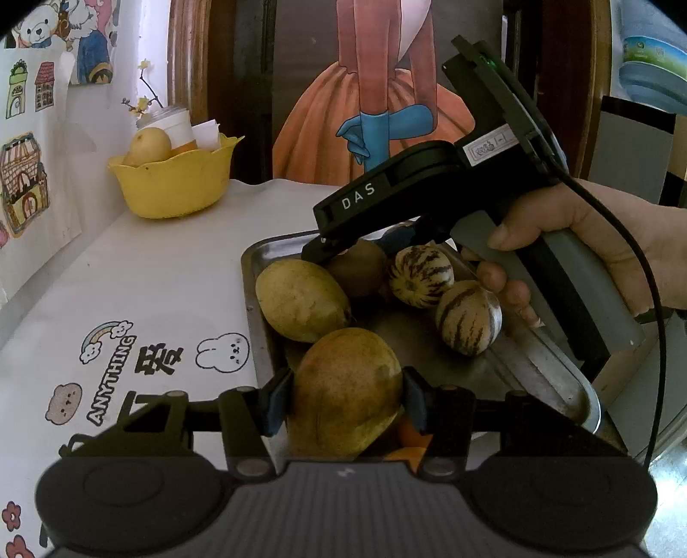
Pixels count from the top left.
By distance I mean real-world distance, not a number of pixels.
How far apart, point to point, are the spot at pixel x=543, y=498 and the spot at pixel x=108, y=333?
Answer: Estimated: 286 mm.
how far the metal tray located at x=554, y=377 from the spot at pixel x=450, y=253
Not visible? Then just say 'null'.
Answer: Just about 159 mm.
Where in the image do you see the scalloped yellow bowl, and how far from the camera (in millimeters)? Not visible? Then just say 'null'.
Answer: x=174, y=189, 352 mm
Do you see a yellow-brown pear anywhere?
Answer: yes
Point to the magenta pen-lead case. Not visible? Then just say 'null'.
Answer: null
